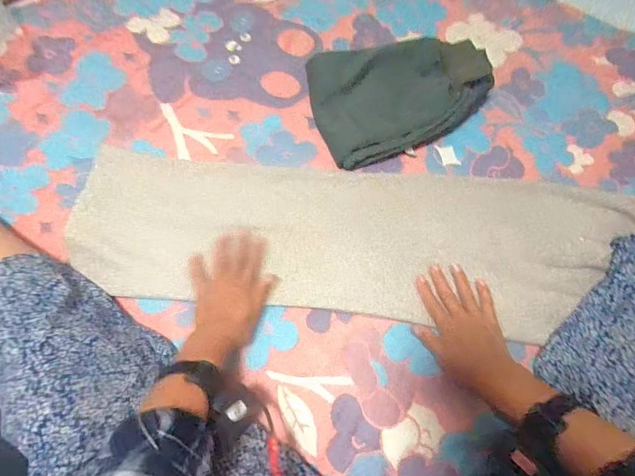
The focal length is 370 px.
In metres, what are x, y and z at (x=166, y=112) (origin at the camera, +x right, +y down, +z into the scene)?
(-0.259, -0.216, 0.642)

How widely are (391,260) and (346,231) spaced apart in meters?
0.08

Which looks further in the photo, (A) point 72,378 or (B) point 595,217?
(B) point 595,217

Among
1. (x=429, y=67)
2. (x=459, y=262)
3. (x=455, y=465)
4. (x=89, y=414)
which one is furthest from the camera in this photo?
(x=429, y=67)

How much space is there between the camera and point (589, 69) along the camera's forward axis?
0.68m

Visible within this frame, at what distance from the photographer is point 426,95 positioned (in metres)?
0.60

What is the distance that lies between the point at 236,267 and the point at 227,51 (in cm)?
42.5

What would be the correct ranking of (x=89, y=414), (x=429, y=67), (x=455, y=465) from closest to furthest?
(x=89, y=414) → (x=455, y=465) → (x=429, y=67)

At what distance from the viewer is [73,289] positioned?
49.3 cm

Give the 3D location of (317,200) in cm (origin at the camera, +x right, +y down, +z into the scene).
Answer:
(0.1, -5.9, 58.3)

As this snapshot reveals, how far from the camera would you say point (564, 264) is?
0.53m

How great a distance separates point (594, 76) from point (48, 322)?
3.137 ft

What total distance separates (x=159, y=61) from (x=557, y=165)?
2.378 ft

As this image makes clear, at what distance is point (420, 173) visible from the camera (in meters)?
0.61

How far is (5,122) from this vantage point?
0.62 metres

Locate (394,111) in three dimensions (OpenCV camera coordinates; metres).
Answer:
(0.129, -0.210, 0.603)

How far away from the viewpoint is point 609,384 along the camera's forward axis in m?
0.42

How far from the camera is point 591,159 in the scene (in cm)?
61.4

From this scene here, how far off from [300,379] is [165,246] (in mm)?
275

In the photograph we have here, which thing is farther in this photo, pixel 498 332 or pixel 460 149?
pixel 460 149

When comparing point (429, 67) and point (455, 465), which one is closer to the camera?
point (455, 465)

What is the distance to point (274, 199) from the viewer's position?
0.59 meters

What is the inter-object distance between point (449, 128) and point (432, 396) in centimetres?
42.9
